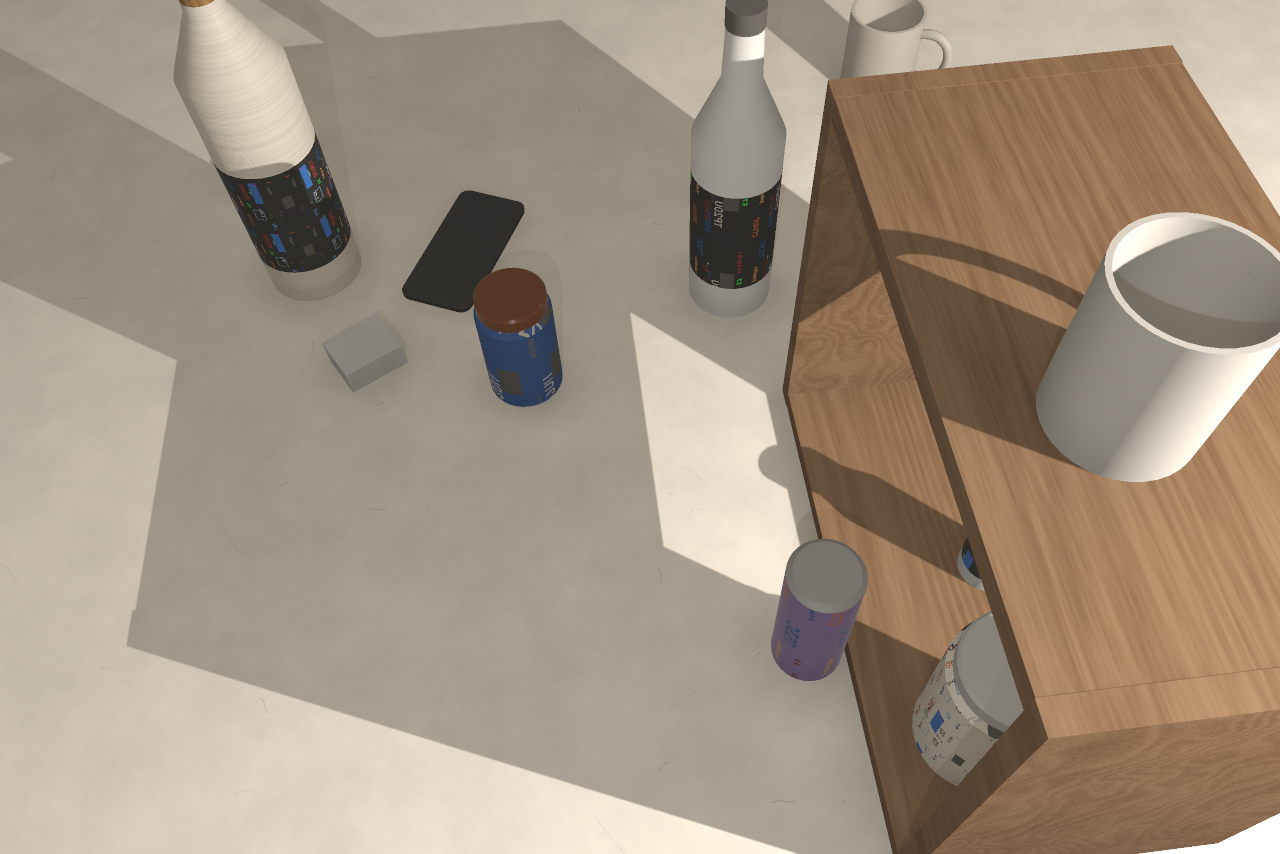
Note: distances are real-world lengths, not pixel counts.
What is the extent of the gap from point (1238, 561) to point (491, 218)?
753 mm

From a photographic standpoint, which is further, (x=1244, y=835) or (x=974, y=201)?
(x=1244, y=835)

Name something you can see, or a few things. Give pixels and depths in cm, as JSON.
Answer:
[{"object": "mug", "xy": [888, 46], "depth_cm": 104.9}, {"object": "can", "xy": [817, 608], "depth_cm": 65.4}]

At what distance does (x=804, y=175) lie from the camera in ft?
3.46

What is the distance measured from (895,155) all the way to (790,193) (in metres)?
0.45

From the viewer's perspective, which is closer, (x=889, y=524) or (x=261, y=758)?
(x=261, y=758)

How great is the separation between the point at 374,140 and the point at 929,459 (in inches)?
26.46

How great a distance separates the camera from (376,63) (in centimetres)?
117.6

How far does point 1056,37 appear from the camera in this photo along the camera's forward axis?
1.16 meters

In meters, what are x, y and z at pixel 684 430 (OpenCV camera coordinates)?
(0.038, 0.003, 0.888)

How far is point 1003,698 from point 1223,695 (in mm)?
193

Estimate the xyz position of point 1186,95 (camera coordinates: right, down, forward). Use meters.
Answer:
(0.327, -0.199, 0.616)

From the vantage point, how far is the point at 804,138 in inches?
42.73

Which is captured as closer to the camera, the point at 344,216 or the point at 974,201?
the point at 974,201

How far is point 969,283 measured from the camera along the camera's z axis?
0.54 meters

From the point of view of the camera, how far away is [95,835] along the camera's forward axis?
2.356ft

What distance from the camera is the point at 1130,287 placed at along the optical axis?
1.538 ft

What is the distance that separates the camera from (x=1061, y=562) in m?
0.45
